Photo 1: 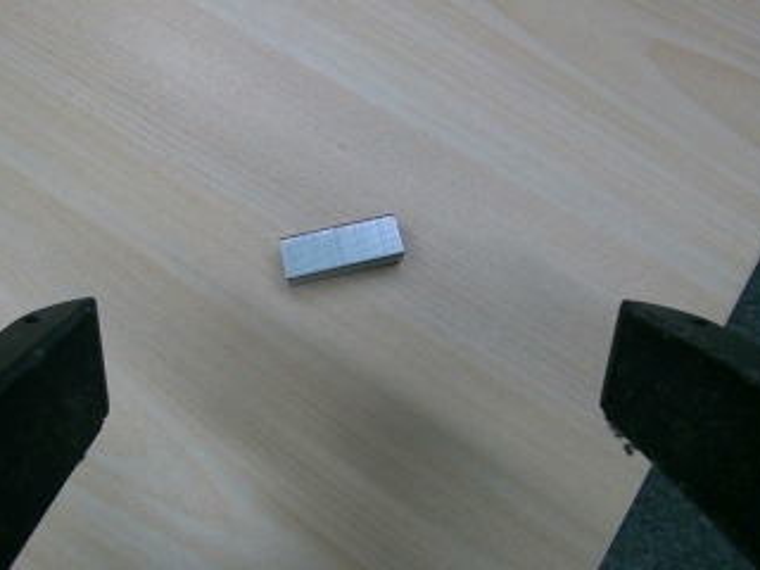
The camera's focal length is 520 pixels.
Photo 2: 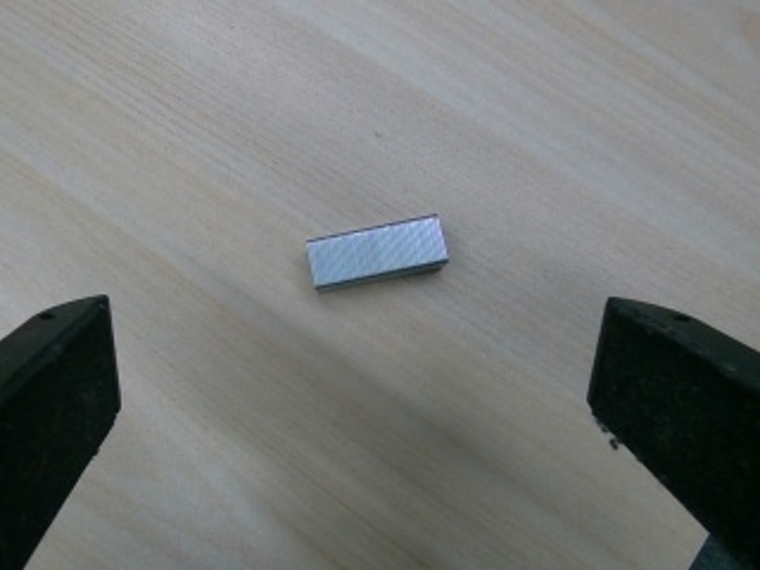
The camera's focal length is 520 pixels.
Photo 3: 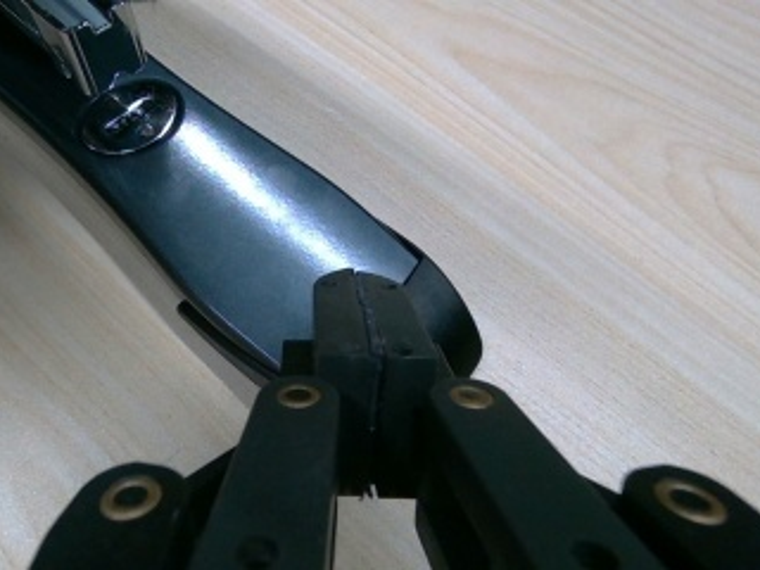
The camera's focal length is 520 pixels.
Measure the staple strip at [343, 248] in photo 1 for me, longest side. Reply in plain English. The span of the staple strip at [343, 248] in photo 1 along its longest direction is 3.4 cm.
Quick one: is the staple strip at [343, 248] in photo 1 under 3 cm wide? yes
